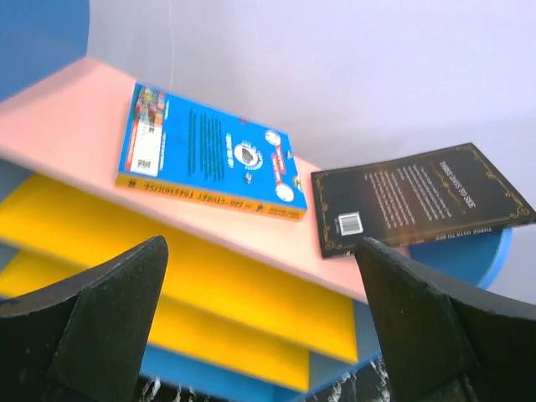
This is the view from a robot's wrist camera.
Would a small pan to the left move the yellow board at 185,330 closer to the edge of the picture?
no
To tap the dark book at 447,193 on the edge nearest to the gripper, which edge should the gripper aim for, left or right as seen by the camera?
left
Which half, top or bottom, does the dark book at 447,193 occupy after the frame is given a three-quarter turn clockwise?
top
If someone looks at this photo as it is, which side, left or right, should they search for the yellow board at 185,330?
left
